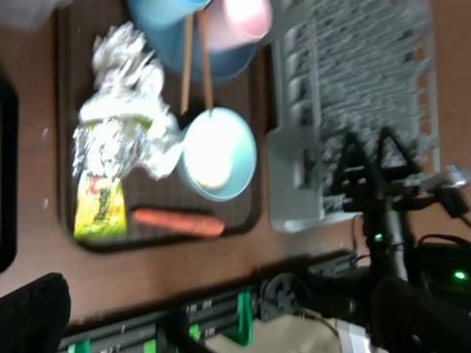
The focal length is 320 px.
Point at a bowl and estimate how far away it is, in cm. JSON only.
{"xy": [217, 132], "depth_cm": 45.8}
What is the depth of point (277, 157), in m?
0.529
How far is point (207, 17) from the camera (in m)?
0.411
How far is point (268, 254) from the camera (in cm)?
54.5
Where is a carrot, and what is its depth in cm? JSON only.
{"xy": [200, 225], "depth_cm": 42.6}
